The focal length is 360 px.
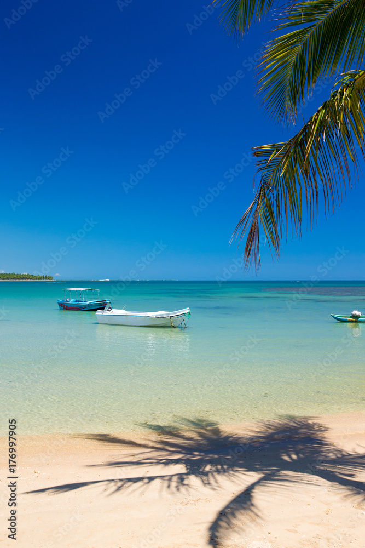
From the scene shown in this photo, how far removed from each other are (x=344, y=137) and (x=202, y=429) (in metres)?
6.07

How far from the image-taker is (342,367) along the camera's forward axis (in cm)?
1340

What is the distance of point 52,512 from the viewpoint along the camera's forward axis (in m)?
4.12

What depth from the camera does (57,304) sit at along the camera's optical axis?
157ft

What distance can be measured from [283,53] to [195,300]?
172 feet

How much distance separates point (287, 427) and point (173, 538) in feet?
15.2

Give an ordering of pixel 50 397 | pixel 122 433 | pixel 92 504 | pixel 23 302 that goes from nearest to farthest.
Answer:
pixel 92 504 < pixel 122 433 < pixel 50 397 < pixel 23 302

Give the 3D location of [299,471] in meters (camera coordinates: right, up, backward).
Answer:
(1.65, -2.78, -5.04)

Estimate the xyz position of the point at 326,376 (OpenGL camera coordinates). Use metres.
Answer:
(4.87, -3.45, -12.05)

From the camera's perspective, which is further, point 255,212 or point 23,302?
point 23,302

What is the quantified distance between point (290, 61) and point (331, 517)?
482 cm

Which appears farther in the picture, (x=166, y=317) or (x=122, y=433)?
(x=166, y=317)

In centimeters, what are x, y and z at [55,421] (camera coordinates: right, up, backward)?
(-280, -324, -786)

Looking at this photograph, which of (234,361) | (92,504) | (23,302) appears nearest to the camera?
(92,504)

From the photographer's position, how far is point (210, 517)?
12.5 ft

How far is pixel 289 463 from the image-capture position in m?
5.33

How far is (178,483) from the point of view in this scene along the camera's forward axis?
4.78 meters

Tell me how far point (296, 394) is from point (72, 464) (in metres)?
6.56

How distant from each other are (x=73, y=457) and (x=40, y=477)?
777mm

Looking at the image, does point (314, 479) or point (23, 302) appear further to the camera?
point (23, 302)

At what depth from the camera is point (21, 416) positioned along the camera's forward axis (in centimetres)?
812

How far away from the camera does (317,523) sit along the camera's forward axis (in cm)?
362

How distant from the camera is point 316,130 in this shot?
11.1ft
